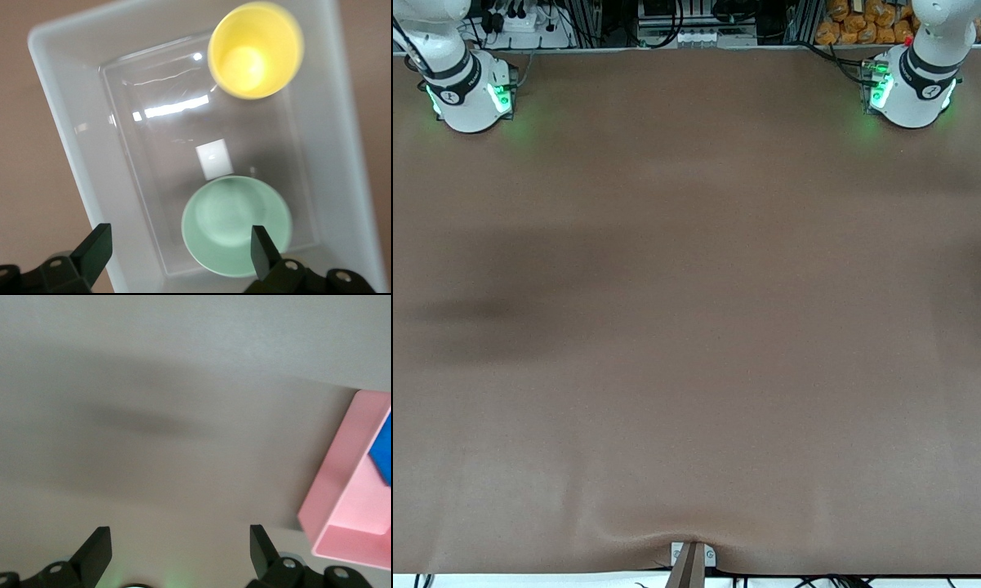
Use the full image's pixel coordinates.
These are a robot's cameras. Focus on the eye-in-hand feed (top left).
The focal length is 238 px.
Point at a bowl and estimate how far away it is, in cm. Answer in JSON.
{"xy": [238, 225], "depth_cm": 30.4}
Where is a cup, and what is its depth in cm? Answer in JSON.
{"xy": [256, 50], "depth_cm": 27.3}
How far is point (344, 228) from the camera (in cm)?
24.7
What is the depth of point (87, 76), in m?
0.267
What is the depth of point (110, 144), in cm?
28.1
